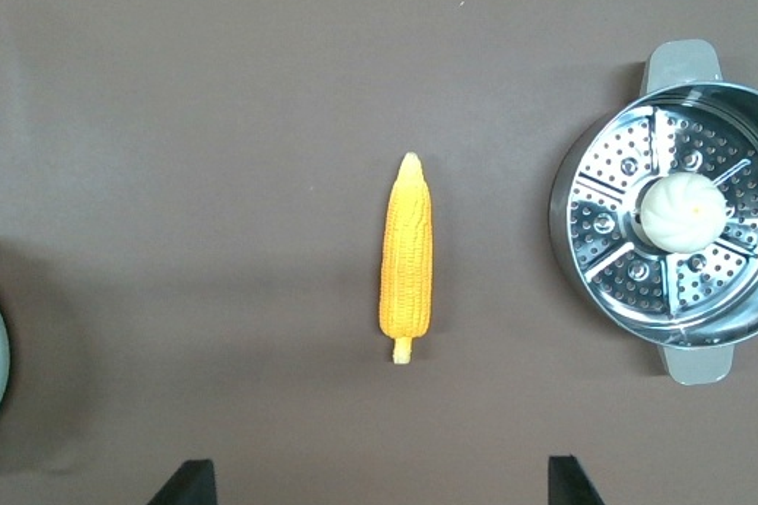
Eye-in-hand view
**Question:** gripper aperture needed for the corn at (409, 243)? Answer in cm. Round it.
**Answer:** 5 cm

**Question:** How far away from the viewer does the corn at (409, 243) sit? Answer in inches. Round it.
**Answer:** 21 in

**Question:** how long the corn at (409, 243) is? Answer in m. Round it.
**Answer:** 0.21 m

